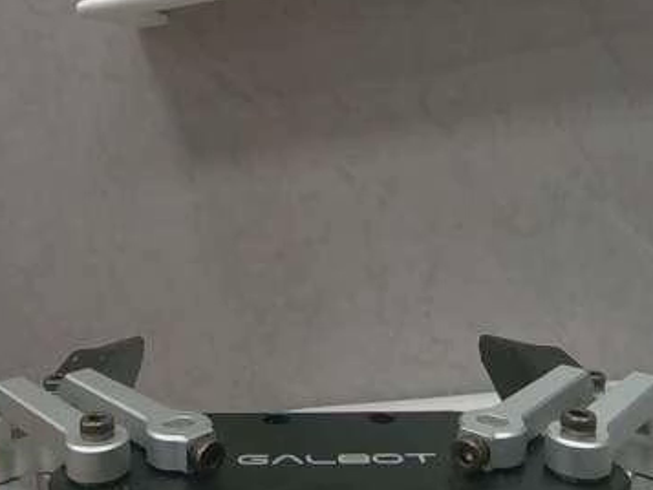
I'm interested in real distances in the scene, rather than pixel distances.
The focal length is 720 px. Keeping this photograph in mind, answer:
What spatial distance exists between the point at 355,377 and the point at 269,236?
151 mm

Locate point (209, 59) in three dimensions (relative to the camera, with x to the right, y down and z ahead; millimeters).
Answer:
(-103, -163, 612)

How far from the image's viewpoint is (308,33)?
1.973 feet

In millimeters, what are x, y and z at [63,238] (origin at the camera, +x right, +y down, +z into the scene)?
(-248, -6, 660)

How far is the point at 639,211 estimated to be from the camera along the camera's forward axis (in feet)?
2.028

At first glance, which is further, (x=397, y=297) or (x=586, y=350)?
(x=397, y=297)

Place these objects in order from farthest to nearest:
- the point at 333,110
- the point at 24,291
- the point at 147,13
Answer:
the point at 24,291 > the point at 333,110 > the point at 147,13

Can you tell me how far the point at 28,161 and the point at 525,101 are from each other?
1.470 ft

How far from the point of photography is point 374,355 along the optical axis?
66.3cm

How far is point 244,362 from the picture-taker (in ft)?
2.209

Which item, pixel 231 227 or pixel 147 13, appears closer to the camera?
pixel 147 13

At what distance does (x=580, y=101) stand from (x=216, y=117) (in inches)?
12.13

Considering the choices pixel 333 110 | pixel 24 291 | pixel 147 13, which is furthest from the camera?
pixel 24 291

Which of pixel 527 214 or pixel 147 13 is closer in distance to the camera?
pixel 147 13

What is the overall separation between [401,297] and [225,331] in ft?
0.539

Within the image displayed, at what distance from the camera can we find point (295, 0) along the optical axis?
0.579 meters

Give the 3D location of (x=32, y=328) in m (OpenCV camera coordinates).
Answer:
(-0.286, 0.080, 0.683)

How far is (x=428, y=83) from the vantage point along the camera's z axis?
604 millimetres

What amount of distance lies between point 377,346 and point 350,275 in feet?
0.230

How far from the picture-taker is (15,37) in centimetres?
62.1

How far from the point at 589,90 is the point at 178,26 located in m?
0.352

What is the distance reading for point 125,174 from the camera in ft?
2.103

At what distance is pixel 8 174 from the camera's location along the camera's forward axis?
650 millimetres
